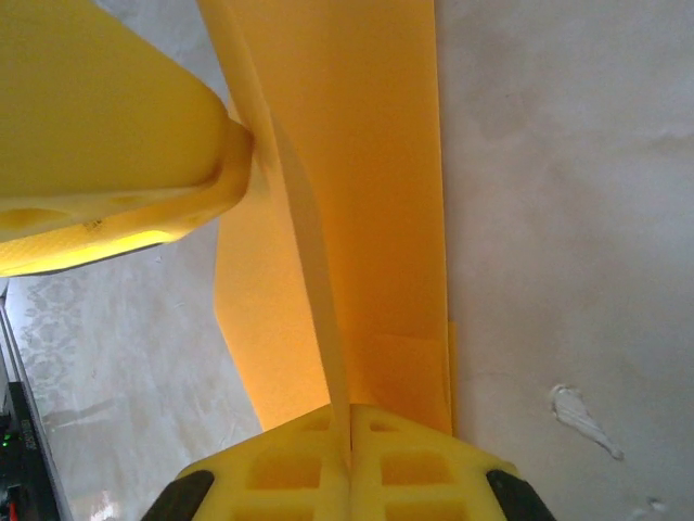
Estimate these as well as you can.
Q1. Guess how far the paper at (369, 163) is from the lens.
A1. 4.0 inches

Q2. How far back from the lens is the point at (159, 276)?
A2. 7.7 inches

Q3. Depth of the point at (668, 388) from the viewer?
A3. 2.4 inches

